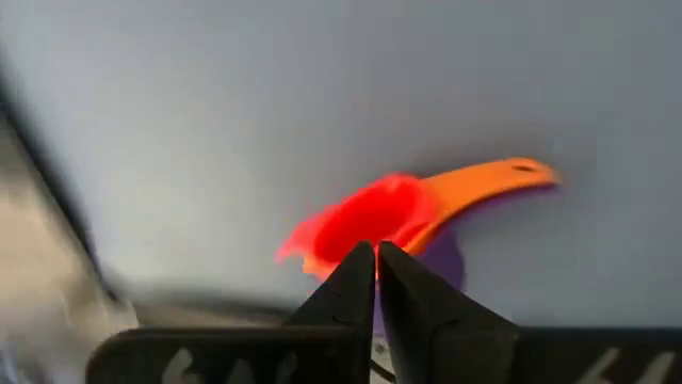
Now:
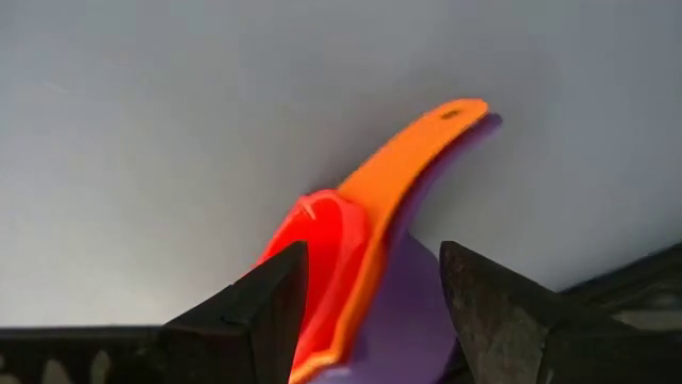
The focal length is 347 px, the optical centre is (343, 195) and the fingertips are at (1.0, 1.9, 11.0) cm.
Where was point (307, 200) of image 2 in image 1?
[397, 178]
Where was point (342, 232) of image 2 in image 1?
[413, 210]
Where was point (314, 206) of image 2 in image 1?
[400, 185]
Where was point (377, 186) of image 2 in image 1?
[451, 192]
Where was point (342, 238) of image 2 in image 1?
[412, 214]
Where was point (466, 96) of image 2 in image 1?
[540, 159]
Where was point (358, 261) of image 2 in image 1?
[416, 232]
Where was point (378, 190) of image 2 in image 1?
[450, 195]
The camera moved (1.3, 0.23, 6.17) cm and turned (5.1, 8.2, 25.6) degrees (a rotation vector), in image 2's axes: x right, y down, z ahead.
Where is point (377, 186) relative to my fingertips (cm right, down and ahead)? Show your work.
In image 1: (451, 192)
Lens distortion: small, but the parallax is too slight for a reliable depth
Depth by eye: about 12.4 cm
Right of the camera = (x - centre x) * depth / focal length = (377 - 343) * 12.4 / 347 = 1.2 cm
Down from the camera = (y - centre y) * depth / focal length = (186 - 195) * 12.4 / 347 = -0.3 cm
Offset = (right, down, depth) - fingertips = (1.2, -0.3, 12.4) - (1.0, 1.9, 11.0) = (0.2, -2.2, 1.4) cm
If I closed now, would that point be between the fingertips? no
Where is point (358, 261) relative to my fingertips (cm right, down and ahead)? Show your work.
In image 1: (416, 232)
Lens distortion: small, but the parallax is too slight for a reliable depth
Depth by eye: about 11.0 cm
Right of the camera = (x - centre x) * depth / focal length = (358 - 343) * 11.0 / 347 = 0.5 cm
Down from the camera = (y - centre y) * depth / focal length = (261 - 195) * 11.0 / 347 = 2.1 cm
Offset = (right, down, depth) - fingertips = (0.5, 2.1, 11.0) - (1.0, 1.9, 11.0) = (-0.5, 0.2, 0.0) cm
If I closed now, would that point be between the fingertips? yes
